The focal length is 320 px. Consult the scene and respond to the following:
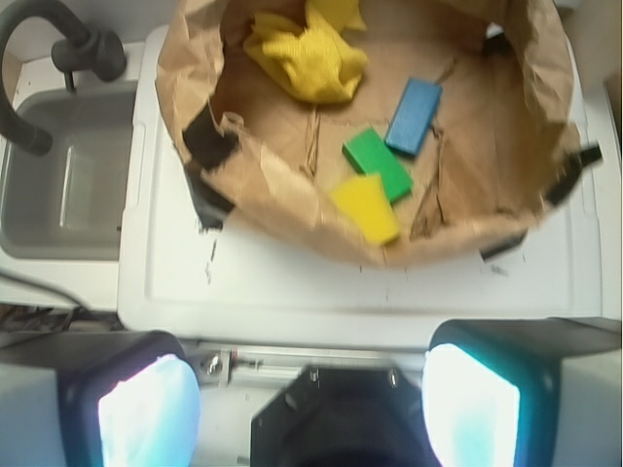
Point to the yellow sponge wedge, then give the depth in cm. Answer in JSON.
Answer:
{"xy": [366, 207], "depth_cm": 24.2}

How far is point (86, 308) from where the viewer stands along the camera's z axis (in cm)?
29.1

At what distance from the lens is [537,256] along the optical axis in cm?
26.3

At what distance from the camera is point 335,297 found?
10.70 inches

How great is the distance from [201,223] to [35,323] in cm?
19.7

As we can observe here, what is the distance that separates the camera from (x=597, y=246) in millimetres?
259

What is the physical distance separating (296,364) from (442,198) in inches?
7.33

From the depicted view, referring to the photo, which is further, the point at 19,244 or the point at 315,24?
the point at 19,244

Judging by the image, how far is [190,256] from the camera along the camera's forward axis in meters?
0.285

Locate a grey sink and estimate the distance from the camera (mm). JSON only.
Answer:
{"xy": [58, 185], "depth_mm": 309}

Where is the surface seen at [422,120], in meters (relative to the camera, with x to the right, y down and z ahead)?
(0.104, -0.097, 0.261)

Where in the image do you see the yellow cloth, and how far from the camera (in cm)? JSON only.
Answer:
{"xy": [307, 53], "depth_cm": 24.1}

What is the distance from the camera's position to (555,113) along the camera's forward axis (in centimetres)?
17.2

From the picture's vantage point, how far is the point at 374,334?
10.47 inches

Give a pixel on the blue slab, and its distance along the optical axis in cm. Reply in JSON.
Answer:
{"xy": [414, 117], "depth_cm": 26.2}

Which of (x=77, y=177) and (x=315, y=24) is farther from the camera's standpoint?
(x=77, y=177)

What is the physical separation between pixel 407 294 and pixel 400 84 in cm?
18.5

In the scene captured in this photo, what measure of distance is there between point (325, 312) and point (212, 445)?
15.0cm

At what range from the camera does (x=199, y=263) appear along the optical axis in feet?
0.931

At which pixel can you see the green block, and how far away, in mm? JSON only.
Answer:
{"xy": [378, 162], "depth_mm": 263}

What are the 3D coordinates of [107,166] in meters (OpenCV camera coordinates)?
(-0.186, -0.069, 0.307)
